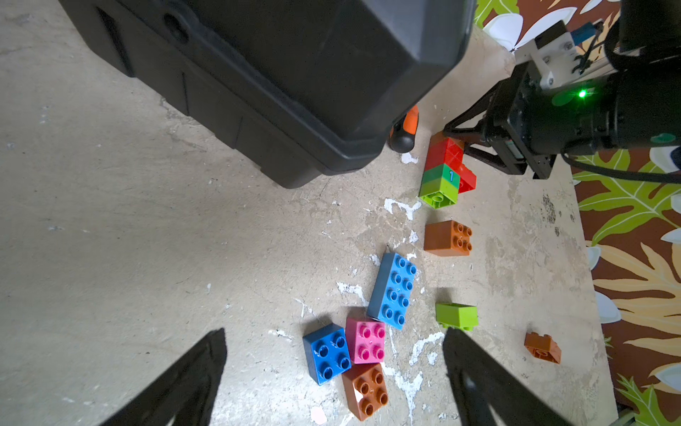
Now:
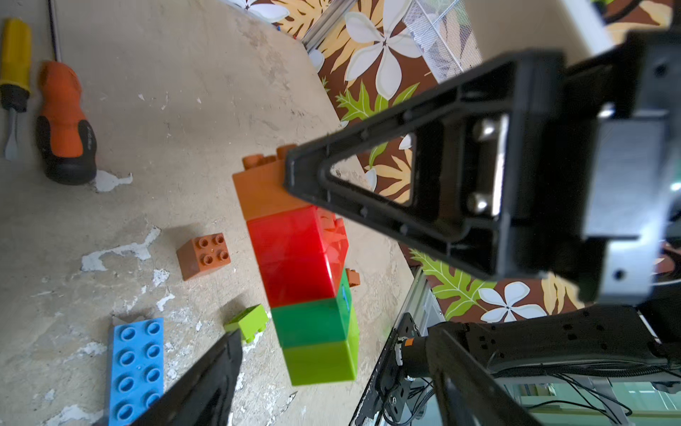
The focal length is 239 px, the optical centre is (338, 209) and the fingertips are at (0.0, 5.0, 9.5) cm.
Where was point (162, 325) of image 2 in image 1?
[414, 271]
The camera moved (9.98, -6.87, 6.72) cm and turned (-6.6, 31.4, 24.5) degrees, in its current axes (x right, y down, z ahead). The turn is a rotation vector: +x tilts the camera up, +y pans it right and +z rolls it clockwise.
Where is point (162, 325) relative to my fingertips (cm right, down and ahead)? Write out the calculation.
Same point in image 1: (414, 271)
Lens distortion: small
With the camera's turn undone = (414, 271) rotated by (6.6, -31.4, -24.5) degrees = (295, 233)
Disparity in x = 295 − 162 = 133 px
Pixels from centre = 295 − 338 = -43 px
Depth = (focal length × move right − pixels from centre × move ahead) ÷ disparity = (239 × 9.98 − (-43) × 6.72) ÷ 133 = (2385.22 − (-288.96)) ÷ 133 = 2674.18 ÷ 133 = 20.1 cm
Right of the camera ≈ -14.8 cm
Down from the camera ≈ 9.2 cm
Offset = (right, down, depth) − fingertips = (-14.8, 9.2, 20.1) − (0.0, 5.0, 9.5) = (-14.8, 4.2, 10.6) cm
If I closed now, would that point be between the fingertips? no
